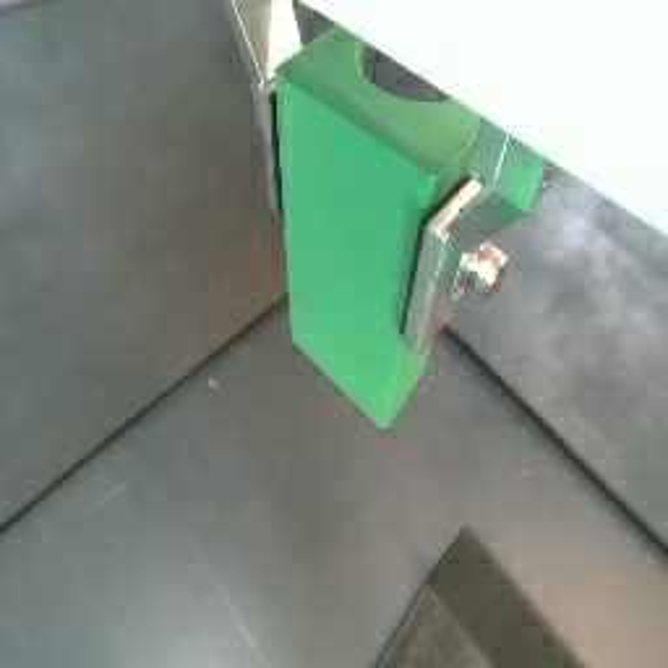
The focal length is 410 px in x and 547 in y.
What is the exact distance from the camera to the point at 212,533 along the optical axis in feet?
0.919

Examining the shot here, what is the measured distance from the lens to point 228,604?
261 mm

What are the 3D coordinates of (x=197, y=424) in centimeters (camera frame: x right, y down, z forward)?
(-10.0, 5.1, 31.5)

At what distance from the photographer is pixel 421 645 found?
0.840ft

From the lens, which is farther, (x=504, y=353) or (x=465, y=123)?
(x=504, y=353)

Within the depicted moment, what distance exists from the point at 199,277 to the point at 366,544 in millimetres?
198

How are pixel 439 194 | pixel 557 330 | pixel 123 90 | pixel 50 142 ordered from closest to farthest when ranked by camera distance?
pixel 439 194 < pixel 50 142 < pixel 123 90 < pixel 557 330

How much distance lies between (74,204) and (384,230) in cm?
23.9

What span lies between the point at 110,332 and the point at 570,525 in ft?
1.176

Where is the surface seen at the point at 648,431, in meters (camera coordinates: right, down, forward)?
(0.245, 0.054, 0.308)

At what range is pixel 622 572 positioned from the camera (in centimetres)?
29.8

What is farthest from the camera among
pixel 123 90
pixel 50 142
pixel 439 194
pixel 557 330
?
pixel 557 330

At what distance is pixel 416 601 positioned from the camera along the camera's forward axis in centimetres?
26.8

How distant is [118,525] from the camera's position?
0.275 metres

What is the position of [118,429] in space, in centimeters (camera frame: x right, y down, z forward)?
(-15.2, 5.1, 29.8)

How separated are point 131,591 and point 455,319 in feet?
0.982

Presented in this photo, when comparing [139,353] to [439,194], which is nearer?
[439,194]

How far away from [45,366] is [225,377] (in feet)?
0.407

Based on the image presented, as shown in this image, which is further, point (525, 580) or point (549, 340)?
point (549, 340)

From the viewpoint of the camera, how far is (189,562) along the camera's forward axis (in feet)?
0.887

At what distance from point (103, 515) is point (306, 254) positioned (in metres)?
0.217

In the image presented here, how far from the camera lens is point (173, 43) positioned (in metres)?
0.301

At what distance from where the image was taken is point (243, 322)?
0.350m
